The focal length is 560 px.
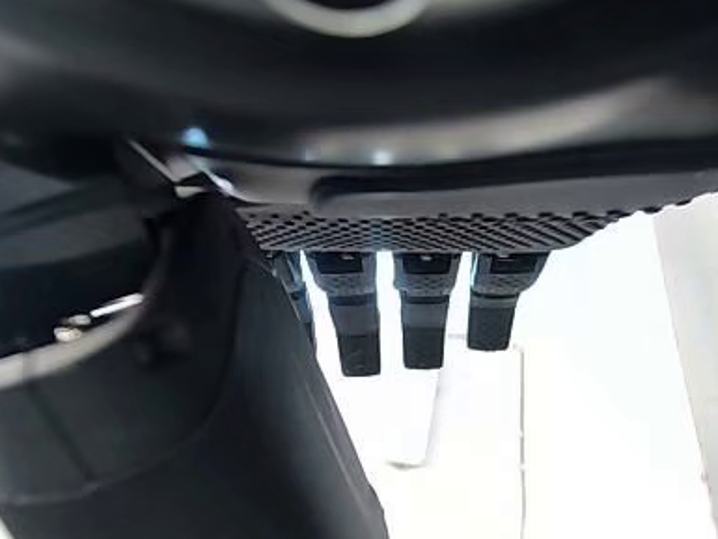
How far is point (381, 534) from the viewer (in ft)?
0.271

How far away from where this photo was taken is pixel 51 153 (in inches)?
2.11

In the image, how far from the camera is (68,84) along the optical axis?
2.00 inches

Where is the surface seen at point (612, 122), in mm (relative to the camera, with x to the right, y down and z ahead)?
(25, -14, 56)

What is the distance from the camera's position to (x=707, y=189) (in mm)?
65

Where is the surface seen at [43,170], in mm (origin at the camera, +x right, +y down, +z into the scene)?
(-27, -8, 54)

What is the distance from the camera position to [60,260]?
0.056 m

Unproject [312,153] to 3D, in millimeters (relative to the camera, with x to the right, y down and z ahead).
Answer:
(-4, -11, 58)

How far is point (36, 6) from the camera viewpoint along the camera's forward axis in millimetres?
48

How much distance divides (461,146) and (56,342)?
0.043 m

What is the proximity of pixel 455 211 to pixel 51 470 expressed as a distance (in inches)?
1.98

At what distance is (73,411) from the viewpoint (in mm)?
50

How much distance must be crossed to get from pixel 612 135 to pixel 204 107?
40 millimetres

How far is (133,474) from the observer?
5.2cm

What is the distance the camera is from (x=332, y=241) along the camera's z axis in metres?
0.090

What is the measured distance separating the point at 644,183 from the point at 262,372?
4.8 cm
